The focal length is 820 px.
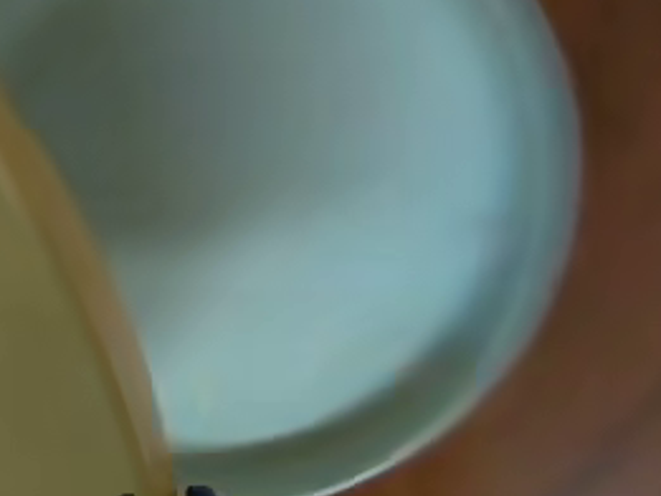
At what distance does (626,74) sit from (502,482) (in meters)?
0.114

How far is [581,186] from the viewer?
0.786 ft

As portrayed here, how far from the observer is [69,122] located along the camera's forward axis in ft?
0.827

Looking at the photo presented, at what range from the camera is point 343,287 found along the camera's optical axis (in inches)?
9.43

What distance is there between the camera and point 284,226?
0.796 ft

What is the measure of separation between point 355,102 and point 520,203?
53mm

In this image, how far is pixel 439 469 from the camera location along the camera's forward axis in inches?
9.24

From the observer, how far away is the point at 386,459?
0.764 ft

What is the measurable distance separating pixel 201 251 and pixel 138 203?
0.083ft

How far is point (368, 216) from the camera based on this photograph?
24.1 centimetres

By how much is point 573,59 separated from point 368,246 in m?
0.074

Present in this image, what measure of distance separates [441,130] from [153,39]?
0.300 ft

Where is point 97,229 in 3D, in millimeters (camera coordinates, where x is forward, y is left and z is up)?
(248, 72, 6)

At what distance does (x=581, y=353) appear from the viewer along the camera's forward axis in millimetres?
236

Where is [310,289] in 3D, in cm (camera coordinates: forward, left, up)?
(24.0, 0.7, -1.2)

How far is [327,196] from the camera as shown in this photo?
242 millimetres

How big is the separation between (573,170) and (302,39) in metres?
0.083

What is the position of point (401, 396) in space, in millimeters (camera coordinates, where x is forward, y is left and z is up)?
(235, -18, -41)
